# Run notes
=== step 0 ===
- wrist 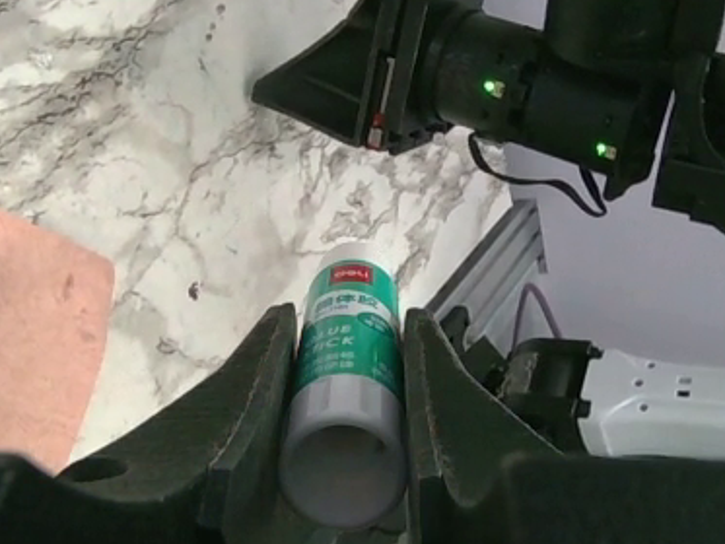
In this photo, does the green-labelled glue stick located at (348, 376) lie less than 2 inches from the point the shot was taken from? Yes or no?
no
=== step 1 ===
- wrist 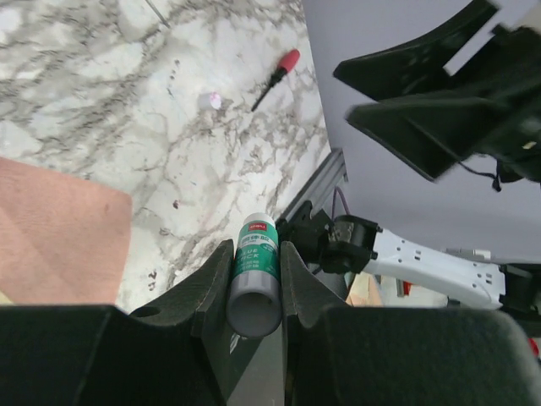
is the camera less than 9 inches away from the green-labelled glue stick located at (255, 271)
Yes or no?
yes
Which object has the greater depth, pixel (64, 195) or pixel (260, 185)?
pixel (260, 185)
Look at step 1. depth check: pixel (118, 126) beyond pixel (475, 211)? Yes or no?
no
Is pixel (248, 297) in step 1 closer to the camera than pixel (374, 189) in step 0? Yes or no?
yes
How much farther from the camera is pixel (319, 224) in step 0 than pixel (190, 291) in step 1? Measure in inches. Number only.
16.5
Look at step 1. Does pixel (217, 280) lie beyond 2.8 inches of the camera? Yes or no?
yes
